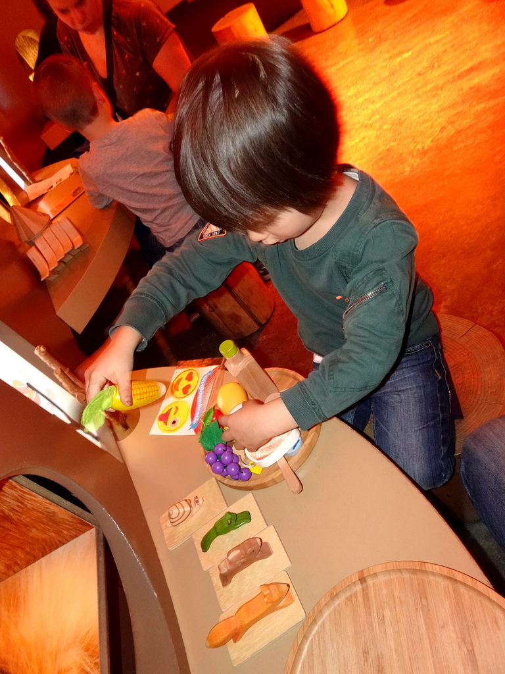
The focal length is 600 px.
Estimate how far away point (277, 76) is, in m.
0.845
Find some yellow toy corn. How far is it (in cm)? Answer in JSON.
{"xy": [140, 395], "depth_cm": 114.3}
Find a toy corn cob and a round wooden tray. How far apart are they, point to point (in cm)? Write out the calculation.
Toy corn cob: pixel (116, 403), depth: about 111.3 cm
Round wooden tray: pixel (293, 460), depth: about 96.4 cm
Gap across the image: about 32.6 cm
Depth gap = 111.3 - 96.4 = 14.9 cm
Total distance = sqrt(gap across the image^2 + depth gap^2) = sqrt(32.6^2 + 14.9^2) = 35.8 cm
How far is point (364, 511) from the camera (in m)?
0.875
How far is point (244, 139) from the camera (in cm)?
84.0
